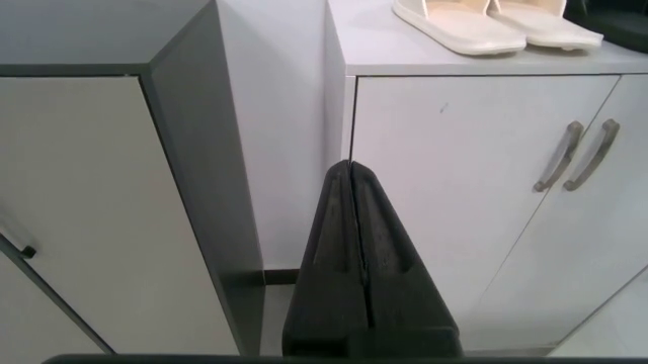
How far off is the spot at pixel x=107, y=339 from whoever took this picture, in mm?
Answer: I'd estimate 489 mm.
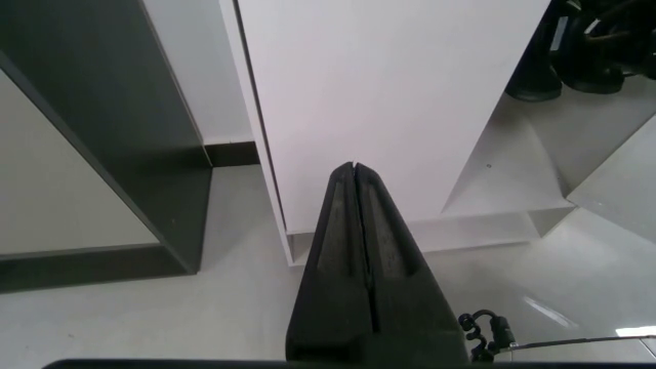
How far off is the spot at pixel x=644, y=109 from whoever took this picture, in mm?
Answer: I'd estimate 343 mm.
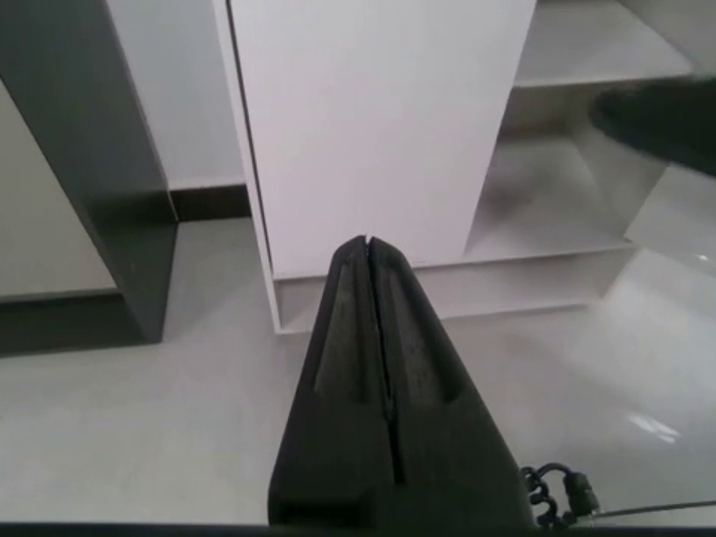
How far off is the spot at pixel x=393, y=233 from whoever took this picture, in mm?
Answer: I'd estimate 479 mm.
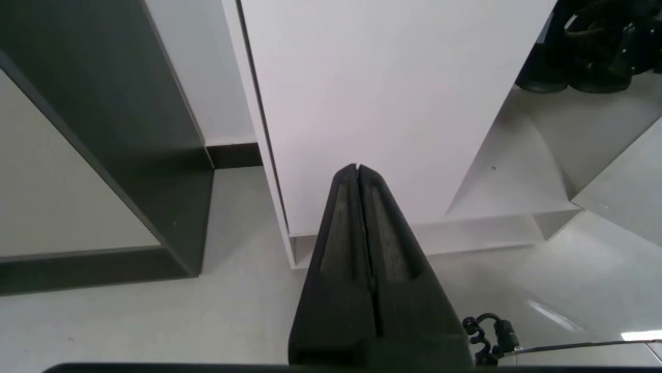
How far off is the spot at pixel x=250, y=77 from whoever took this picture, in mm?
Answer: I'd estimate 237 mm.
